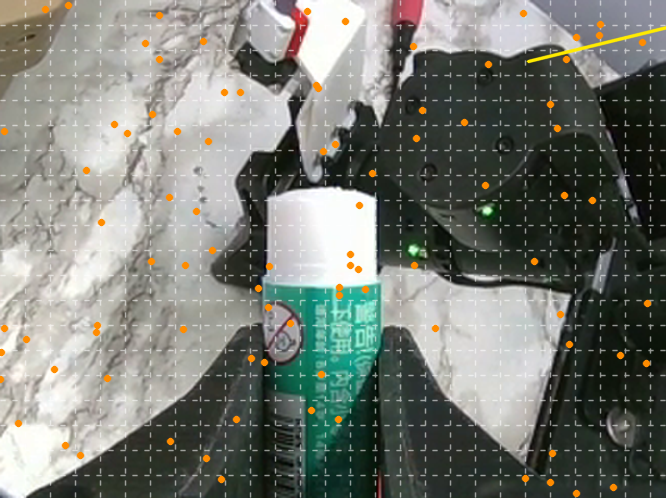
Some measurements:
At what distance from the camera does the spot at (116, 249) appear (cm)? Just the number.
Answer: 44.4
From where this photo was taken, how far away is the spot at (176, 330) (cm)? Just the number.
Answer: 44.1
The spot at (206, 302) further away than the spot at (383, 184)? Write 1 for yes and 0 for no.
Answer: 1
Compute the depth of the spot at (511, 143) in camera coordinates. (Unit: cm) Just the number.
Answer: 25.9
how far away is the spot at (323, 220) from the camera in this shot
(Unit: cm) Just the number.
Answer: 12.3
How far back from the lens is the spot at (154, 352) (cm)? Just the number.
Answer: 42.9
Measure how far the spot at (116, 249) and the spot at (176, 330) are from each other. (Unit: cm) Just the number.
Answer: 5.6
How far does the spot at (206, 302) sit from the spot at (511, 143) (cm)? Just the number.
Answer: 24.4
